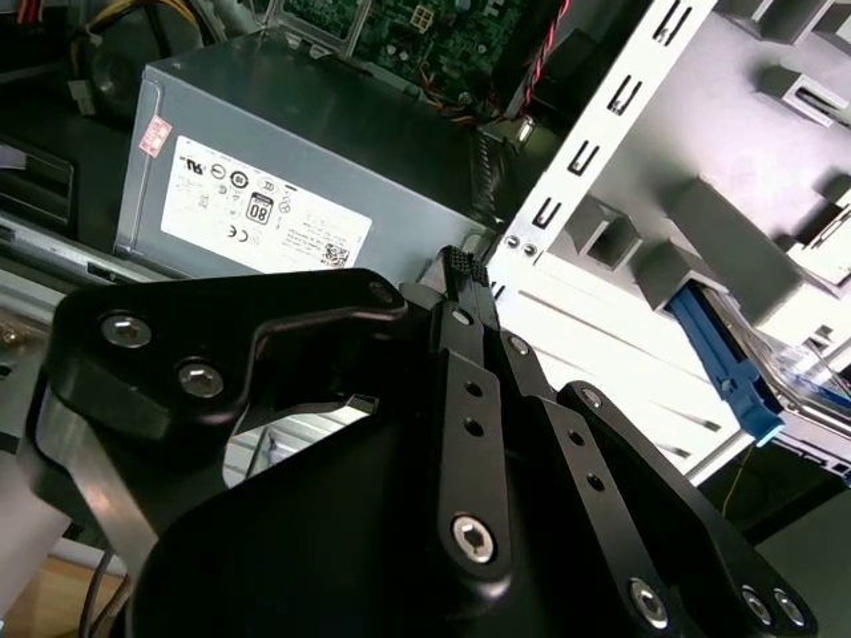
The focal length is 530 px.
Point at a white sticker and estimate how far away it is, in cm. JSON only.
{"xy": [232, 209], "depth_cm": 20.7}
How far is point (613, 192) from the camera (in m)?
0.351
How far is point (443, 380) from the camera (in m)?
0.093
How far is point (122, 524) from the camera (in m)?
0.067
